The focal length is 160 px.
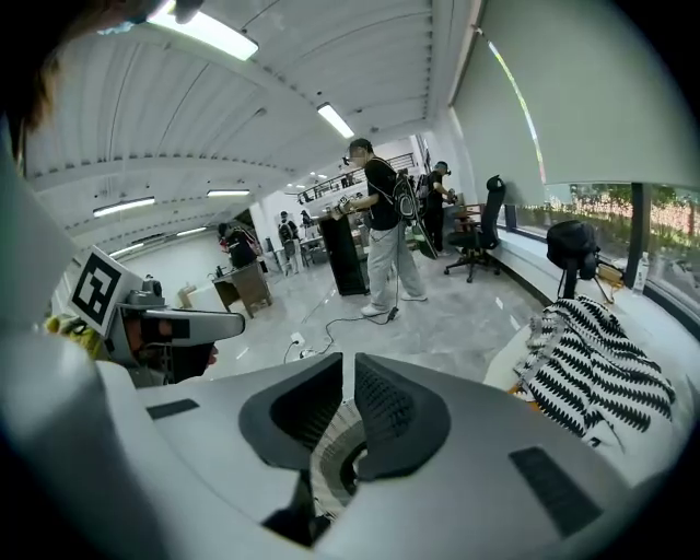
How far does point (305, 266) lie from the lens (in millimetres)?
4708

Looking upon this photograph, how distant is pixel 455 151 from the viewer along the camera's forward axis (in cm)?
213.6

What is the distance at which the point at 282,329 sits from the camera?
70.10 inches

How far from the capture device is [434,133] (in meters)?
2.729

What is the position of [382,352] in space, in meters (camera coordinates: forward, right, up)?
(1.109, 0.228, -0.547)

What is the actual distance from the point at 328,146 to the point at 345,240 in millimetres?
3048

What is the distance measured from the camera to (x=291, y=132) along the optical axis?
2.436m

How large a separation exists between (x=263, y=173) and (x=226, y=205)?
1.927 metres

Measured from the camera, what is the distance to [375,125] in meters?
2.784

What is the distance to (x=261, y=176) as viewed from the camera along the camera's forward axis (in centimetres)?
376.7

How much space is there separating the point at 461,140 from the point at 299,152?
3.366m

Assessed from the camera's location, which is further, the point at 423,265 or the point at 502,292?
the point at 423,265

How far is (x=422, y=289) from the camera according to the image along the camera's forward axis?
5.216 feet

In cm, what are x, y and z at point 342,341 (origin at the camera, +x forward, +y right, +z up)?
(133.4, -6.3, -55.1)

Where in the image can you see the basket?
(334,458)

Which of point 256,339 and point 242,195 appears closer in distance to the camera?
point 256,339

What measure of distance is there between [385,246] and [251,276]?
226.5 cm

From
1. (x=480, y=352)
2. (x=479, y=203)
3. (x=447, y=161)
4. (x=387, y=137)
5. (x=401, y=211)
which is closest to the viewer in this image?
(x=480, y=352)
